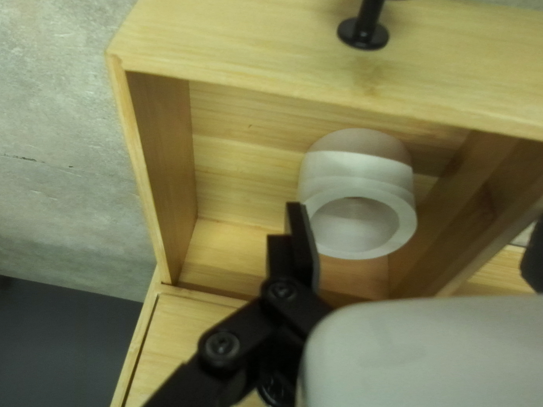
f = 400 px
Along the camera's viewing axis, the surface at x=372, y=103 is 11.9cm out.
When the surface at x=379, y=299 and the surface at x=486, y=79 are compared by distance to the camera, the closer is the surface at x=486, y=79.
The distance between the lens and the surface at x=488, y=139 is 18.5cm.
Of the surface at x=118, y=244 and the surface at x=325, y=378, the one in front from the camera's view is the surface at x=325, y=378.
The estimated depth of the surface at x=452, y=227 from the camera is 20.5cm.
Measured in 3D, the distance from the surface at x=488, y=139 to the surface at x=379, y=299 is 12.9cm.
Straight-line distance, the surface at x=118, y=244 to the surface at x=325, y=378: 37.0cm.
